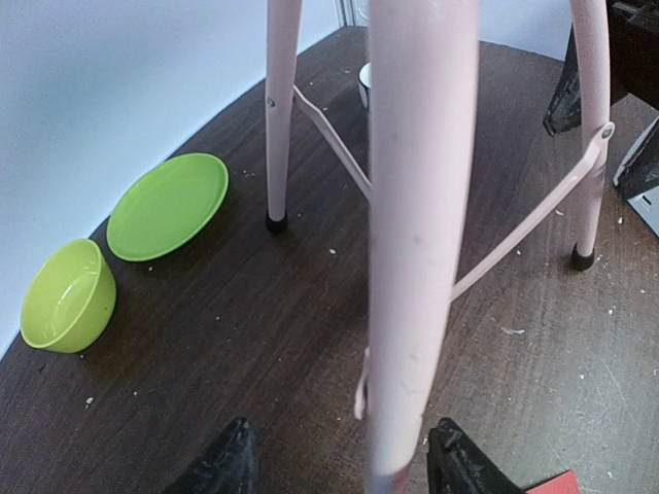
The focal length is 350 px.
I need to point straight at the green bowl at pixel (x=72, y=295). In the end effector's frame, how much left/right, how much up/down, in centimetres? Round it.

Move 27 cm to the left and 6 cm down.

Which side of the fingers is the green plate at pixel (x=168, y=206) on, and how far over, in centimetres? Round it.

Just about 19 cm to the left.

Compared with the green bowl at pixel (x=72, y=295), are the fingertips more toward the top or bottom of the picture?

The fingertips are nearer the bottom of the picture than the green bowl at pixel (x=72, y=295).

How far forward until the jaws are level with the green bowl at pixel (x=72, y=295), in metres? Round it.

Around 0.17 m to go.

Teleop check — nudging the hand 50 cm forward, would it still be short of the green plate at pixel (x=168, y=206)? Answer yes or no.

No

